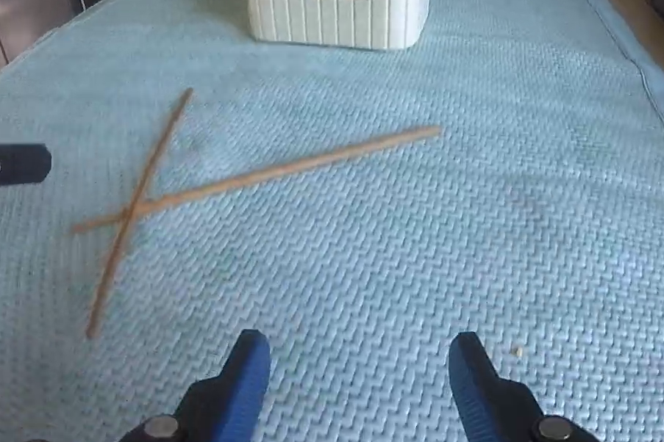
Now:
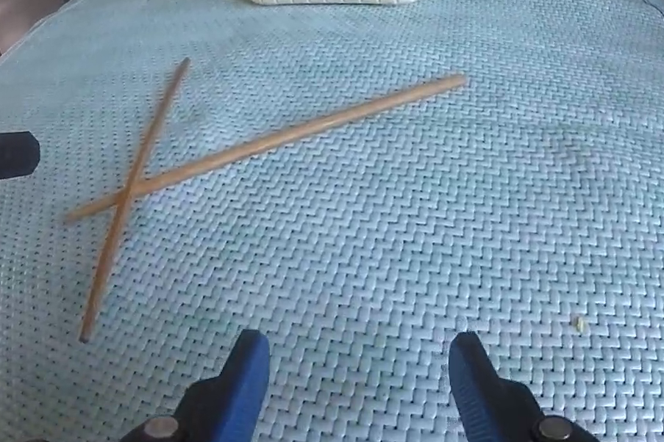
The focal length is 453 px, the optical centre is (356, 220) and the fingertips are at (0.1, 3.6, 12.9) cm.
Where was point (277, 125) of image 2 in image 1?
[269, 160]
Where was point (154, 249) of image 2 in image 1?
[153, 263]
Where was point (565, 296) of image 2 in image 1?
[508, 328]
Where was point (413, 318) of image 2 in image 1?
[373, 337]
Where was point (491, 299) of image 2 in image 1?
[442, 326]
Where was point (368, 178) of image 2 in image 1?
[345, 215]
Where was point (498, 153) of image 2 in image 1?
[462, 199]
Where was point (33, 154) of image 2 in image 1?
[45, 166]
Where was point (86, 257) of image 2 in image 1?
[91, 265]
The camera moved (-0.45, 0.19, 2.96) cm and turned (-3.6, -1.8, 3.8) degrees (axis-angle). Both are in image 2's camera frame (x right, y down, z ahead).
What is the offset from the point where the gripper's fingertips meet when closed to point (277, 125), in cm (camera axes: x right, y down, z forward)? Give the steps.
In image 1: (269, 160)
Lens distortion: too large to triangulate
Depth: about 24.6 cm
Right of the camera: about -4.4 cm
Down from the camera: about -5.3 cm
From the fingertips = (right, down, depth) - fingertips = (-4.4, -5.3, 24.6) - (0.1, 3.6, 12.9) = (-4.5, -8.9, 11.7) cm
If I closed now, would that point be between the fingertips? no
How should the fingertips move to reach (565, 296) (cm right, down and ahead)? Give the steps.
In image 1: (508, 328)
Lens distortion: too large to triangulate
Depth: about 16.0 cm
Right of the camera: about 8.0 cm
Down from the camera: about 2.9 cm
From the fingertips = (right, down, depth) - fingertips = (8.0, 2.9, 16.0) - (0.1, 3.6, 12.9) = (7.9, -0.7, 3.1) cm
If I closed now, would that point be between the fingertips? no
